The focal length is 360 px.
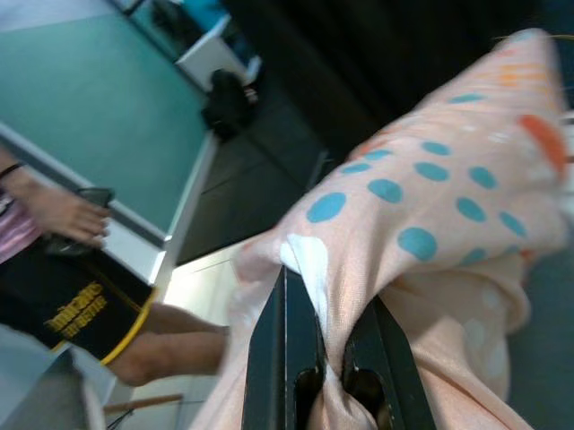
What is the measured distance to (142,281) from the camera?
2.888 feet

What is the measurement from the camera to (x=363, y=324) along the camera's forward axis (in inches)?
2.96

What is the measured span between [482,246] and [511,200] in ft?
0.11

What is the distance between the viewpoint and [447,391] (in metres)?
0.08

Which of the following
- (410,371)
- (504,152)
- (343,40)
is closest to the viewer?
(410,371)

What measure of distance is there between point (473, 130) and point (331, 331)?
0.13m

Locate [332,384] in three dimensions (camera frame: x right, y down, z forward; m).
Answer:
(0.008, 0.033, 0.069)

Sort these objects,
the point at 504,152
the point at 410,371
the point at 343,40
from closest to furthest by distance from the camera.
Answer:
the point at 410,371 < the point at 504,152 < the point at 343,40

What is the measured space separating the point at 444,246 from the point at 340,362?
4.6cm

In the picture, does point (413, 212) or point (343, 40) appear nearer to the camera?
point (413, 212)

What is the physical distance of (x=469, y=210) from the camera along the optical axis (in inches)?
4.58

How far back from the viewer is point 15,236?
0.68 m

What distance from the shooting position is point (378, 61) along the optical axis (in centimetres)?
56.9

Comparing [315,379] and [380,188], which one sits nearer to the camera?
[315,379]

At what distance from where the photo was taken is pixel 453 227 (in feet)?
0.35

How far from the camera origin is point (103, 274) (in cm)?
78.8

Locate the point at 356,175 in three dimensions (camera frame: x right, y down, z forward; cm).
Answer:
(2.2, -1.2, 12.0)

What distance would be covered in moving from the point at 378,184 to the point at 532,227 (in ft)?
0.23

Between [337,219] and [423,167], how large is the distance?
0.05m

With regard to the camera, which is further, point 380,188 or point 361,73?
point 361,73

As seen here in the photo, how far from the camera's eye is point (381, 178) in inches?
4.49

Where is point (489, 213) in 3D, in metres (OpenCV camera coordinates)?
(0.068, 0.001, 0.122)
